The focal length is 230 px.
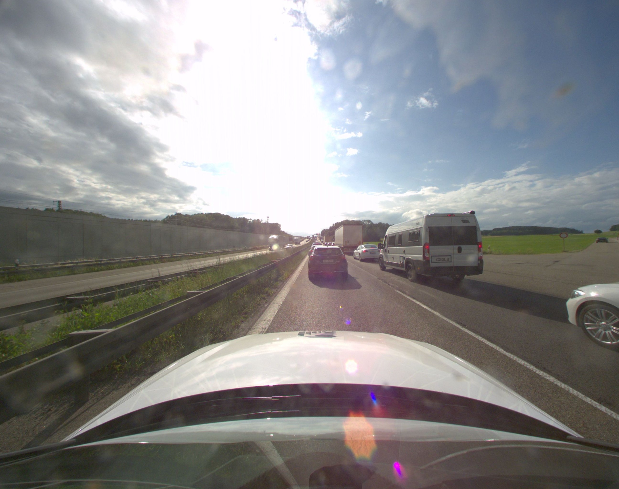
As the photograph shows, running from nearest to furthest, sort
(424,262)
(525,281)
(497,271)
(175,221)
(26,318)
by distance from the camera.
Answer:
(26,318), (424,262), (525,281), (497,271), (175,221)

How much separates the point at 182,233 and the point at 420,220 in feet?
147

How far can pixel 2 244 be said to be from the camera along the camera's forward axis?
60.1 ft

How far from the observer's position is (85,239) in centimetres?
2501

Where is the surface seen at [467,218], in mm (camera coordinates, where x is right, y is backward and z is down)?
(5412, -8131, -845)

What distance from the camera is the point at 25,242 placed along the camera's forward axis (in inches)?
779

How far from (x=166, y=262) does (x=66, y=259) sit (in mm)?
8453

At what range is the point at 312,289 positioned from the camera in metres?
7.84

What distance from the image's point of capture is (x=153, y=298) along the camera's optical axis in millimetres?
5030

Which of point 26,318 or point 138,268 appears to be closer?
point 26,318

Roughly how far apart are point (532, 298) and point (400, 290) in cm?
321

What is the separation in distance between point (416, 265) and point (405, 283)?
82 centimetres

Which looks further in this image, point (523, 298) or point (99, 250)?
point (99, 250)

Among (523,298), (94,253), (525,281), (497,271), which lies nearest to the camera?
(523,298)

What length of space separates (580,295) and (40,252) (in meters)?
33.5

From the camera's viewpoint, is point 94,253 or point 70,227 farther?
point 94,253

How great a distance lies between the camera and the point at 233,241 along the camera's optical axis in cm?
6980

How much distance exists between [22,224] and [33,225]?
0.83m

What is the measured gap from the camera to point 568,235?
29397 mm

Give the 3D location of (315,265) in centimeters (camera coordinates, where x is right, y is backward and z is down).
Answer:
(6, -998, 97)

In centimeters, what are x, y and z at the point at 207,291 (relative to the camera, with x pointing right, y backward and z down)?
(-201, -437, 90)

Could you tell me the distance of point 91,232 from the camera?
2561 cm

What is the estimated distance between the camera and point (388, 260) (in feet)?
39.4
